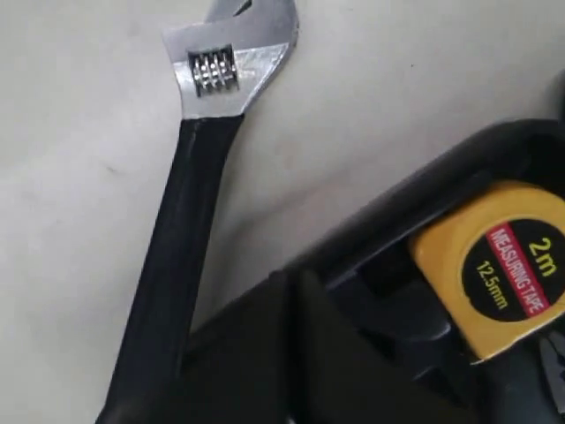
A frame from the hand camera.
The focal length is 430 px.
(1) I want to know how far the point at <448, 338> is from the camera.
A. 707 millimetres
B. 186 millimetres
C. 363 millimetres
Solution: B
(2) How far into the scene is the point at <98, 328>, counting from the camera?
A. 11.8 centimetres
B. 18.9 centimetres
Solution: B
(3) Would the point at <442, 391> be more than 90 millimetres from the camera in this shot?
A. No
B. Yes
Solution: B
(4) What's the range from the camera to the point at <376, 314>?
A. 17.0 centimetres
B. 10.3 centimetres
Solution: A
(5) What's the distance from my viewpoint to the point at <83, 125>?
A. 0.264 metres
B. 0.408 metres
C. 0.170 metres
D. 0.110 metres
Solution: C
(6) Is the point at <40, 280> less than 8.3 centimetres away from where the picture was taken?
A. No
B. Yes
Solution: A
